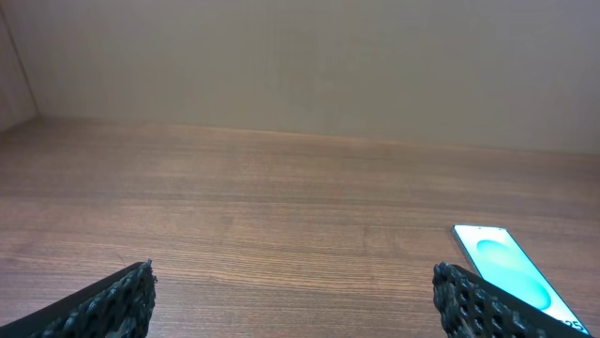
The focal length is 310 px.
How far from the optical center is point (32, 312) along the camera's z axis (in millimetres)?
260

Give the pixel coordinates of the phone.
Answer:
(511, 272)

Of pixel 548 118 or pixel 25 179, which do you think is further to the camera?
pixel 548 118

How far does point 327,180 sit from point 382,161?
12.8 cm

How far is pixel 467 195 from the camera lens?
466 mm

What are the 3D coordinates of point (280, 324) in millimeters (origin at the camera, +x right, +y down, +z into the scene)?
(-17, 135, 265)

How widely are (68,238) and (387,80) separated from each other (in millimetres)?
545

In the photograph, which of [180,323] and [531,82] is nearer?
[180,323]

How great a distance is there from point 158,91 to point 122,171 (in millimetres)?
212

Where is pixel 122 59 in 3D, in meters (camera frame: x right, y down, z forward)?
(-0.339, -0.210, 0.574)

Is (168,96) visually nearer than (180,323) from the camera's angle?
No

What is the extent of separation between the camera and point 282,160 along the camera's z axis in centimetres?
52.7

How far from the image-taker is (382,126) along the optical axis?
62.1 cm

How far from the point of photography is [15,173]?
0.44 meters

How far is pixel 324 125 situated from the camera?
0.62m

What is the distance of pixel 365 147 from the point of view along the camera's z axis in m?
0.59

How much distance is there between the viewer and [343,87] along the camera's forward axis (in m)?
0.58

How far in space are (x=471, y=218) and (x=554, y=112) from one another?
0.37 meters
